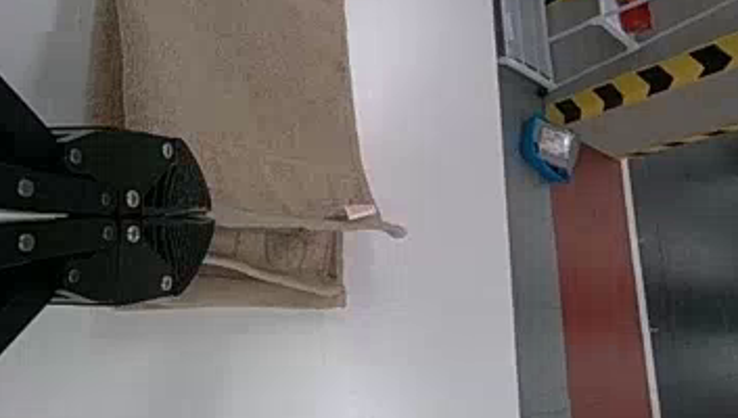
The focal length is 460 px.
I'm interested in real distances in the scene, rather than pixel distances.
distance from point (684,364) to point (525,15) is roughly 2.4 m
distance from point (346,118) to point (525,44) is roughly 2.0 m
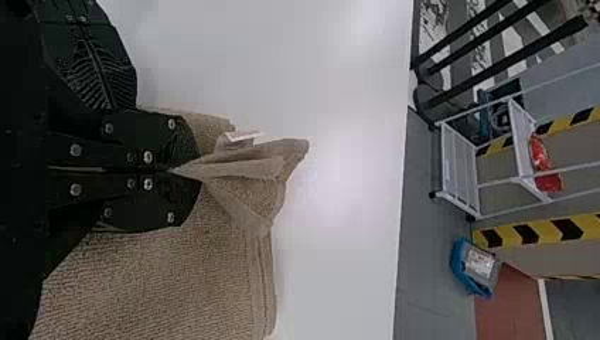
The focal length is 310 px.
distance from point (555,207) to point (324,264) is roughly 1.9 m
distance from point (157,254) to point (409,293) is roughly 1.6 m
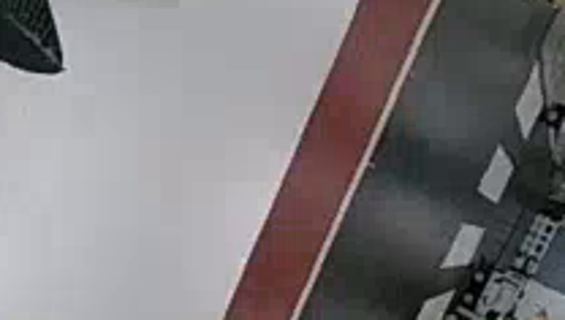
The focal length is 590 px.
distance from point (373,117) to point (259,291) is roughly 1.1 m
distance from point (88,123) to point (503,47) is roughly 5.0 m
